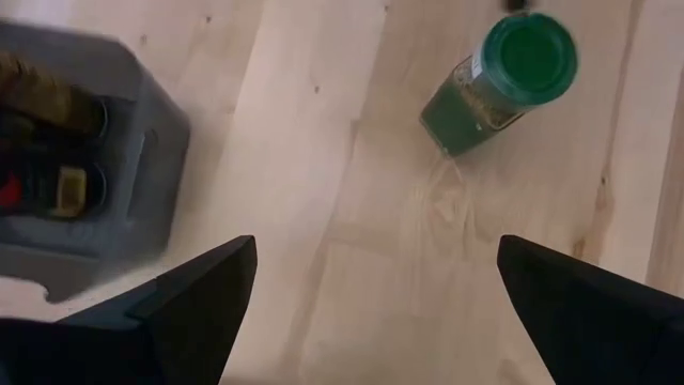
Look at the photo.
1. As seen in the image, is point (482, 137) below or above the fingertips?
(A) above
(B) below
A
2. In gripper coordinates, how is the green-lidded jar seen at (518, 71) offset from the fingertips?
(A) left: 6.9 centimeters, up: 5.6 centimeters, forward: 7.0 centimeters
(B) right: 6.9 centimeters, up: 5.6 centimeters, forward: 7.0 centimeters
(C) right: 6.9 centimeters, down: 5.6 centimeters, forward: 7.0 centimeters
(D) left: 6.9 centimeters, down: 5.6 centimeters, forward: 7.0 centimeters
B
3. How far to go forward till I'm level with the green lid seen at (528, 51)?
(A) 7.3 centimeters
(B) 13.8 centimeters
A
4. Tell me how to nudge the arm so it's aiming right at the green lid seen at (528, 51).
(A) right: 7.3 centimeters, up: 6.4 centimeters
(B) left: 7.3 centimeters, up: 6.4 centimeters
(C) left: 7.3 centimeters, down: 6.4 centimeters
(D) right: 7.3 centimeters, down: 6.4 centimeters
A
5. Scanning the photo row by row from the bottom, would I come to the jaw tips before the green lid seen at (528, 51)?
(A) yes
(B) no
A
